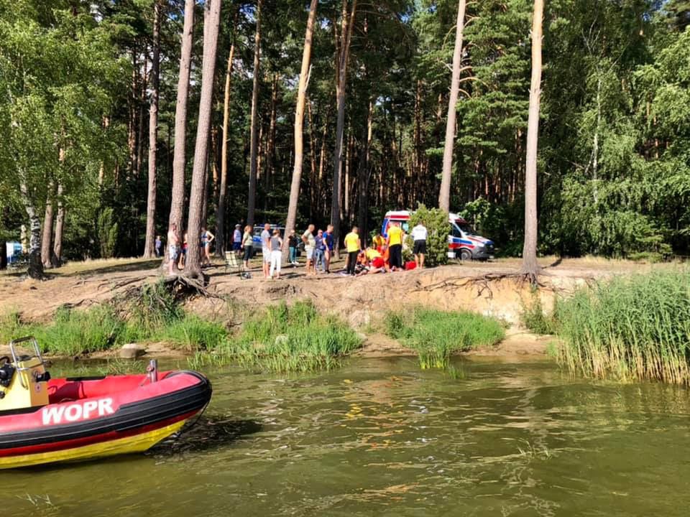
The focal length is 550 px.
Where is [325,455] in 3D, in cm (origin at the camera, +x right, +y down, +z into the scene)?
(-25, 246, 690)

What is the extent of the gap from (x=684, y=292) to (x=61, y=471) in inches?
397

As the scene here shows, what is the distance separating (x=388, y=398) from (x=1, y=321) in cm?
1081

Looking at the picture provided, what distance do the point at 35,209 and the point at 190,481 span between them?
47.0ft

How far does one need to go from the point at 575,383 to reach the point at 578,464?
167 inches

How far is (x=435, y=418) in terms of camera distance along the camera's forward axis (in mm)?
8289

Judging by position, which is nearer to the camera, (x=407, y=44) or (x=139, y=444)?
(x=139, y=444)

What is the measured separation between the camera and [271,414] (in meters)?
8.63

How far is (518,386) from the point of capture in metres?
10.3

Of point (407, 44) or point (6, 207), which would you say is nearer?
point (6, 207)

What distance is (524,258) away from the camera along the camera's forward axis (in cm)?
1673

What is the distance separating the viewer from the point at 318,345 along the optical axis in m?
12.9

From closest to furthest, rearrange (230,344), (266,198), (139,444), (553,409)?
1. (139,444)
2. (553,409)
3. (230,344)
4. (266,198)

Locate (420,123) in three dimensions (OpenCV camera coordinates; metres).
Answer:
(5.39, -9.59, 39.44)

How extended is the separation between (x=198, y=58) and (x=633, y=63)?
72.7 ft

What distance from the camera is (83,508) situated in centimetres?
566

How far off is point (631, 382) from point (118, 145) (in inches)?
672

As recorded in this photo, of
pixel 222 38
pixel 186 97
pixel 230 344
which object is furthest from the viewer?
pixel 222 38

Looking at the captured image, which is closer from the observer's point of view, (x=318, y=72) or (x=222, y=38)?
(x=222, y=38)

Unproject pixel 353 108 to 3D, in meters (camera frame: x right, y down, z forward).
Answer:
(0.57, -9.60, 35.34)

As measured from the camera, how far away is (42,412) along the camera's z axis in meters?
6.55

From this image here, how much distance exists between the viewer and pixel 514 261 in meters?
23.6

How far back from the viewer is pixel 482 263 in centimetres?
2144
